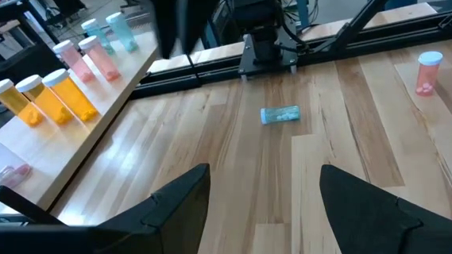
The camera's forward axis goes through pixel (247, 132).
> Vector, fingertips to the pink bottle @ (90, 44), camera axes x right, y down, z forward, cm.
(-23.1, -14.4, 25.0)
